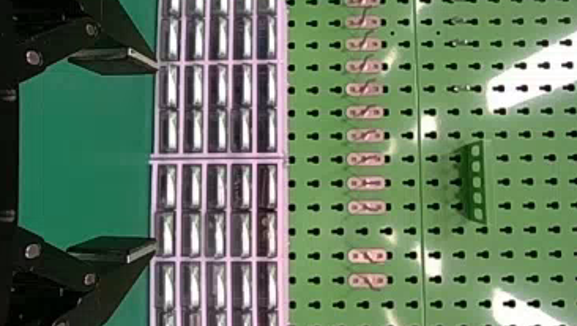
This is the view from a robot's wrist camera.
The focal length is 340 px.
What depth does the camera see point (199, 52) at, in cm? 58.9
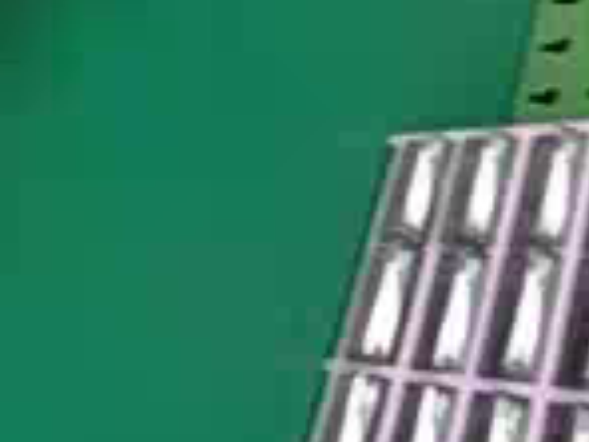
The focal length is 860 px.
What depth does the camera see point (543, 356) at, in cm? 45.7
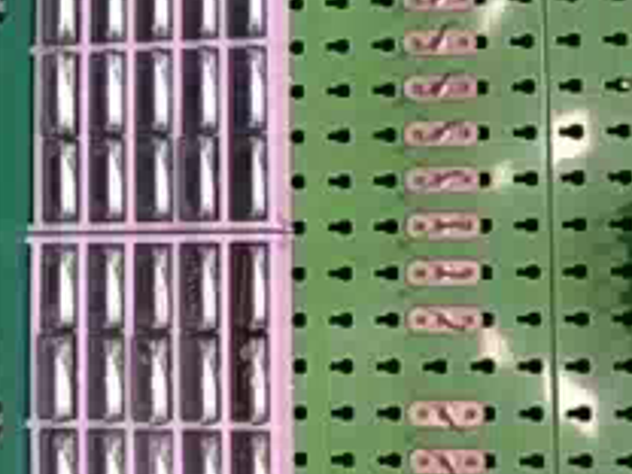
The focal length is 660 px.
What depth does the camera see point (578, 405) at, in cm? 71.2
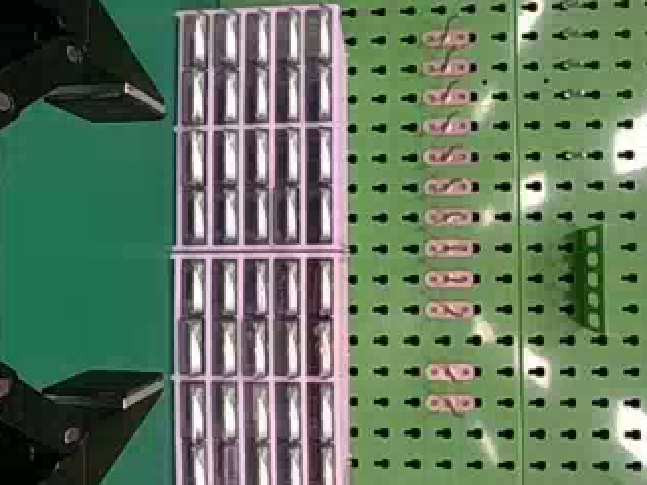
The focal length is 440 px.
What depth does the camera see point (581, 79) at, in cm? 67.5
